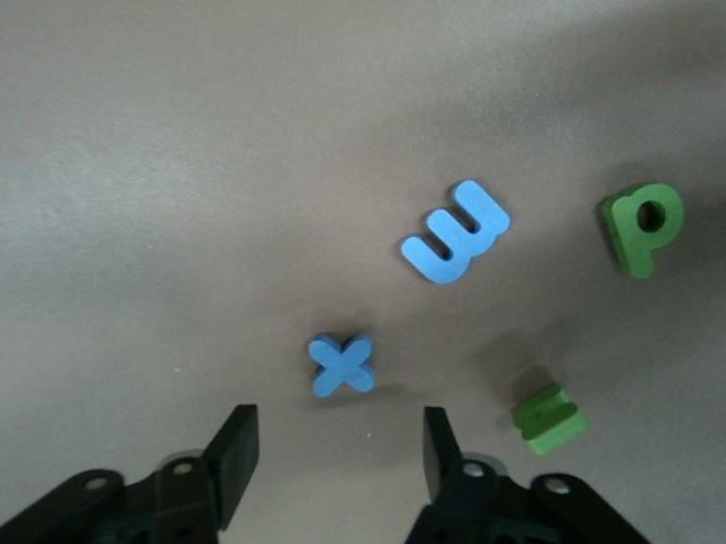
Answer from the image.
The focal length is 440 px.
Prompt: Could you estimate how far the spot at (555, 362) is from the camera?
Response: The spot at (555, 362) sits about 7 inches away.

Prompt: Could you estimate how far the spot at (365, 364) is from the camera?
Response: The spot at (365, 364) sits about 7 inches away.

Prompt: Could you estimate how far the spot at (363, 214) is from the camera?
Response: The spot at (363, 214) sits about 6 inches away.

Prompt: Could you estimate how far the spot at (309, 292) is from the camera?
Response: The spot at (309, 292) sits about 7 inches away.

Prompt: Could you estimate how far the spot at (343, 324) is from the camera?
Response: The spot at (343, 324) sits about 7 inches away.

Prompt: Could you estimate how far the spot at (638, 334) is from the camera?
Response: The spot at (638, 334) sits about 7 inches away.

